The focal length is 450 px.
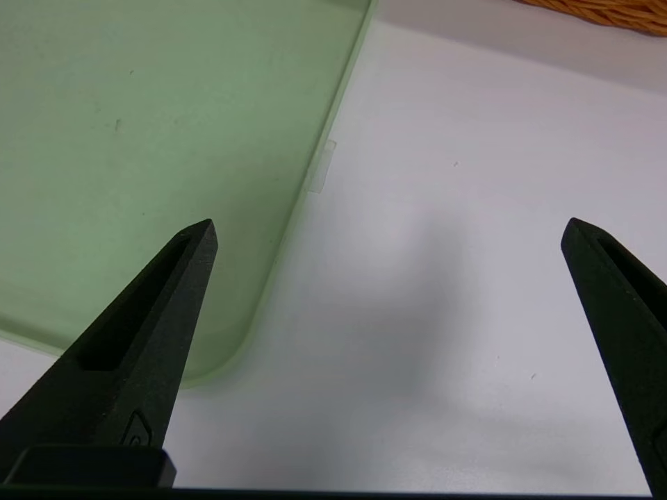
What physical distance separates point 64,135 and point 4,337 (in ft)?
0.341

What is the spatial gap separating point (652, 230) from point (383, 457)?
173mm

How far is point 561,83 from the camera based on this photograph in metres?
0.248

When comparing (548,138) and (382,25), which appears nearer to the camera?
(548,138)

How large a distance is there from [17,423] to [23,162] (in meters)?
0.213

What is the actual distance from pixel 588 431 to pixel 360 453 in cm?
10.0

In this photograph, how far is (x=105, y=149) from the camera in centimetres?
23.4

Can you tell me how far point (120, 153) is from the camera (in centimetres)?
23.3

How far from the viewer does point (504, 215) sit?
223 mm

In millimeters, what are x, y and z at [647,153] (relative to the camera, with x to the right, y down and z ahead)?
(168, -52, 234)

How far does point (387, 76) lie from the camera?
0.250 meters

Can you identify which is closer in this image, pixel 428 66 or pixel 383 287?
pixel 383 287

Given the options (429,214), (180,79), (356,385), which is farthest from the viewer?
(180,79)

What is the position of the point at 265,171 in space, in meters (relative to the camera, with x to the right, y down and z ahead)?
(-0.034, -0.040, 0.230)

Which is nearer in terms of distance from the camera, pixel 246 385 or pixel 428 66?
pixel 246 385

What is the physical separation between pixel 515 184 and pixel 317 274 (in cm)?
11.2

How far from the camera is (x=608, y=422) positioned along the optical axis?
192 mm

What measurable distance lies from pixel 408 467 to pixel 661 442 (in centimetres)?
12.9

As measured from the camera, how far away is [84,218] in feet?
0.728

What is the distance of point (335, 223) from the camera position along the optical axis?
0.222 metres

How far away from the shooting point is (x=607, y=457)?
7.37 inches

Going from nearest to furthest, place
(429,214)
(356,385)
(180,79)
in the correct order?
(356,385)
(429,214)
(180,79)

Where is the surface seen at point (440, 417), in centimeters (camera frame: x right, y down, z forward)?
(4.7, 7.3, 19.3)
